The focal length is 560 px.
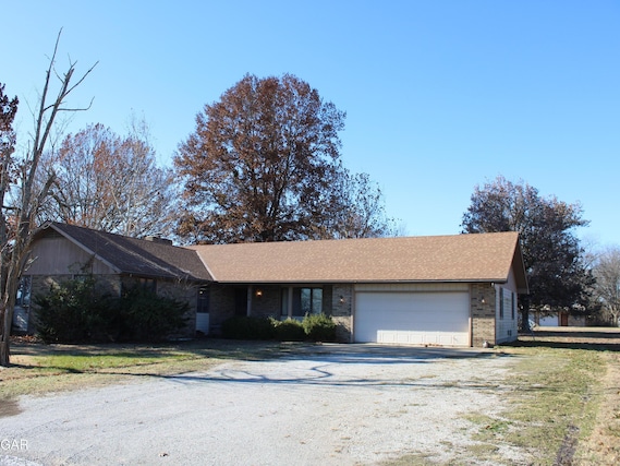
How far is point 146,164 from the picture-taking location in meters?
34.2

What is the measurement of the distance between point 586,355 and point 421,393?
1080 cm

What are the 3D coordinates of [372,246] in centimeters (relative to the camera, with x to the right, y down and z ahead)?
(282, 59, 2577)

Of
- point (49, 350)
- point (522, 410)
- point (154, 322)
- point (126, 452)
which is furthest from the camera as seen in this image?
point (154, 322)

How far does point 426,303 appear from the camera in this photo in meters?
21.8

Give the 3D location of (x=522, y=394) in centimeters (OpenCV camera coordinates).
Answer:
(367, 279, 985)

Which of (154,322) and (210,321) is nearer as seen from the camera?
(154,322)

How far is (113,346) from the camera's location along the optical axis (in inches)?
701

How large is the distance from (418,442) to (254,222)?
31.9 metres

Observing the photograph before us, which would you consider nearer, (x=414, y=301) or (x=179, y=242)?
(x=414, y=301)

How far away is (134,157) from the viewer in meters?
33.6

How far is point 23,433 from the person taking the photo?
6.43 metres

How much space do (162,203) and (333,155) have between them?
13.4m

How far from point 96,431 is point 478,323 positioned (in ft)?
54.6

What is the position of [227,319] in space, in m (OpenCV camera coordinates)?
(-3.72, 3.86, 25.21)

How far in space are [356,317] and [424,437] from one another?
16350 mm

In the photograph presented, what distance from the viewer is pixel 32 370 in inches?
465

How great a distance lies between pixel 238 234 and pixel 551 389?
29.8m

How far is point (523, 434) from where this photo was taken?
6768 millimetres

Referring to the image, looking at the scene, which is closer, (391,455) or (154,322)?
(391,455)

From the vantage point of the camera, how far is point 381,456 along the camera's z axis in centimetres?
584

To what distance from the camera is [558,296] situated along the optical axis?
128 feet

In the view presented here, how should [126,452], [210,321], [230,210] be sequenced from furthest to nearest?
[230,210] → [210,321] → [126,452]
